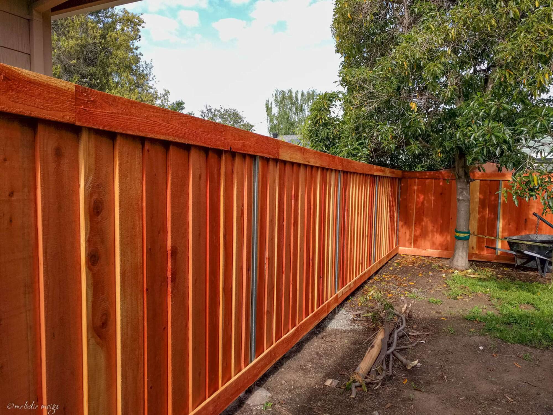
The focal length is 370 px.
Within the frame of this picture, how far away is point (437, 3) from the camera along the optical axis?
6.39 metres

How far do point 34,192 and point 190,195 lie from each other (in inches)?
28.8

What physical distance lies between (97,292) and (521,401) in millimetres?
2788

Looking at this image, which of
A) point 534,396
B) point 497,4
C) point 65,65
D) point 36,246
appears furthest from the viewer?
point 65,65

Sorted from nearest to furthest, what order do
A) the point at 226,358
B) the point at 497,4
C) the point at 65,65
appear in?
the point at 226,358 < the point at 497,4 < the point at 65,65

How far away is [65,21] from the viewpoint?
69.1 feet

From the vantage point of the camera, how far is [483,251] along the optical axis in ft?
24.0

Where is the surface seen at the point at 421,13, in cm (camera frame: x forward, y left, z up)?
(645, -253, 339)

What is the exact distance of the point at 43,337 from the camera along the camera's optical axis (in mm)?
1099

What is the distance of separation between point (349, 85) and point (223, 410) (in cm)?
596

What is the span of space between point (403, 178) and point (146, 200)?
7.20 m

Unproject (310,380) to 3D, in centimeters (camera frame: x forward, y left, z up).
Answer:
(275, -25, -128)

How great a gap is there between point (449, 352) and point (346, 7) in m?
6.28

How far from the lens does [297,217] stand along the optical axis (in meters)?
3.05

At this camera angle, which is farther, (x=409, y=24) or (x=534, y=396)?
(x=409, y=24)

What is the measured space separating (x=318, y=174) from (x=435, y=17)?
4.28m

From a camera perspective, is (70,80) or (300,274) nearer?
(300,274)

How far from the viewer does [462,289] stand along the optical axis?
5219mm

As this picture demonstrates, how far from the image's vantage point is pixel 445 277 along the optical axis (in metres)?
6.02

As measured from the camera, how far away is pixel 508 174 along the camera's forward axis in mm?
6996

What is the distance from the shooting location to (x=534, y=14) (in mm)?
4750

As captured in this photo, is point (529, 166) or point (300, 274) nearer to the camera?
point (300, 274)

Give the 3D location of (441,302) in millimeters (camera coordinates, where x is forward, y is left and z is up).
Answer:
(4664, -2087, -1194)
